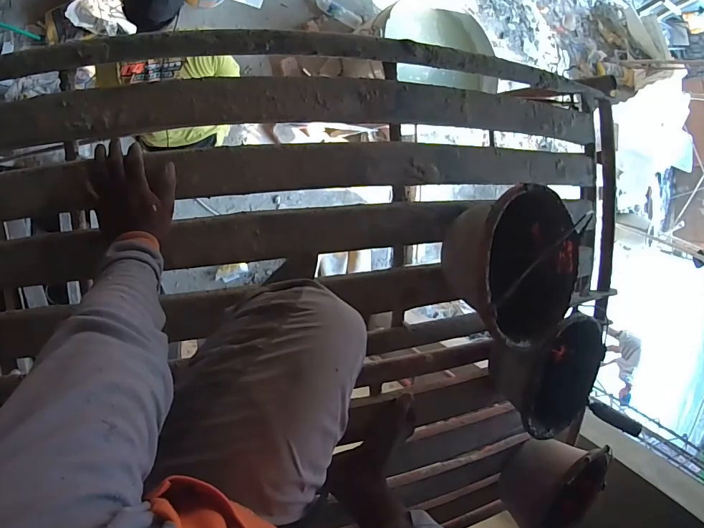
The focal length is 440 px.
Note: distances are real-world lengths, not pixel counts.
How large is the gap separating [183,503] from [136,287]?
0.697 feet

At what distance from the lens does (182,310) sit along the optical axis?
56.1 centimetres

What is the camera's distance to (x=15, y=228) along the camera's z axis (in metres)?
1.465

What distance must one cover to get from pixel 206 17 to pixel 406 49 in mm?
1949

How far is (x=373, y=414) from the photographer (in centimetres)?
75.1

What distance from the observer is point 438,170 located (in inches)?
27.79

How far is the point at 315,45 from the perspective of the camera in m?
0.599

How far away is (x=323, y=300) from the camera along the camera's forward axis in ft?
1.507

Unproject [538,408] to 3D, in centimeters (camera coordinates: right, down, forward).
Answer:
(34.9, 24.7, 71.5)

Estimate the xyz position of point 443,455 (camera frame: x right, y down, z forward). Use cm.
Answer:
(20.7, 38.2, 83.4)

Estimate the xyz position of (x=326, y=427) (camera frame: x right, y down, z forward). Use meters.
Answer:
(-0.021, 0.166, 0.430)

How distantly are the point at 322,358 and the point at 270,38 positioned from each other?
0.443m

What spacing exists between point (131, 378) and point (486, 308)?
0.486 metres

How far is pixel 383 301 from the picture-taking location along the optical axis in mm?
720

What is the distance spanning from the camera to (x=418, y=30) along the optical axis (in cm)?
212.7

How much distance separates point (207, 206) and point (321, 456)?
1.905 metres

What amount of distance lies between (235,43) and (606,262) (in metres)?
1.007

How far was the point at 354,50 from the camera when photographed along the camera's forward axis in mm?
627
